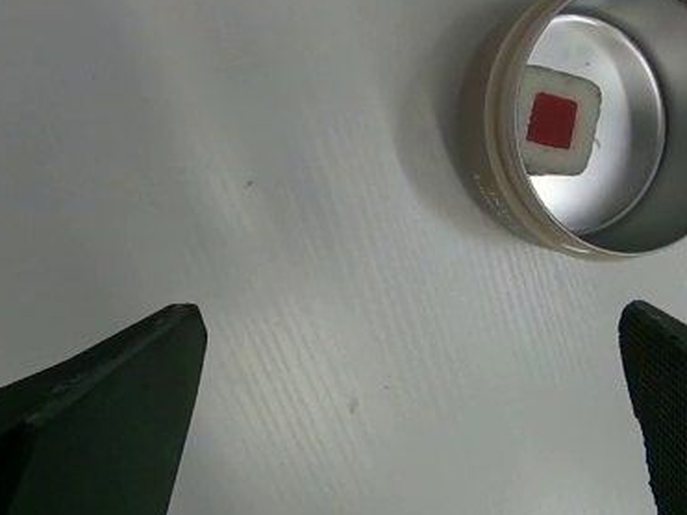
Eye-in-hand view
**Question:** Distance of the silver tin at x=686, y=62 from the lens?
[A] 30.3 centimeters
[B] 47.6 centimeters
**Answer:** A

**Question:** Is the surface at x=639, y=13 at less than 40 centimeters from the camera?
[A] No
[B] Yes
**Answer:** B

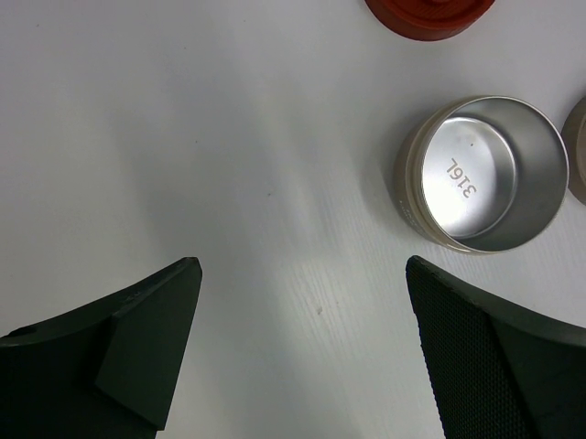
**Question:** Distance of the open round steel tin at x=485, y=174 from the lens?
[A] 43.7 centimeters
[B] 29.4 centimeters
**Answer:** B

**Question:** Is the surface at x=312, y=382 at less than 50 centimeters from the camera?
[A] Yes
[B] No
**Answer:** A

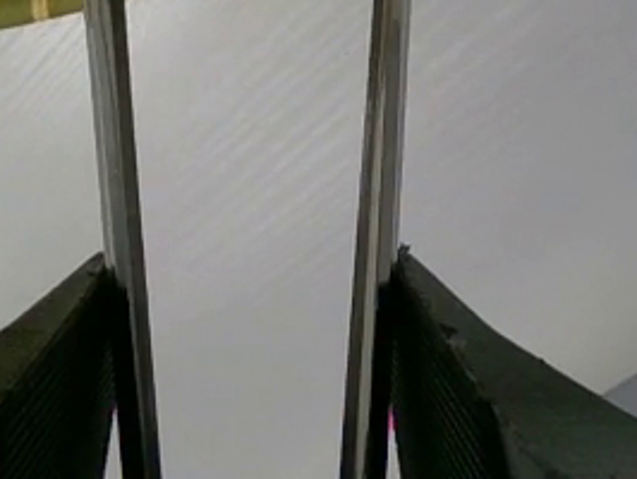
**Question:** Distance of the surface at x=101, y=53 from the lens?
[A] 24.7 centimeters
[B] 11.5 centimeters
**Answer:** A

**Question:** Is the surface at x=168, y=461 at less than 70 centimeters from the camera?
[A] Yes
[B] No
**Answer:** A

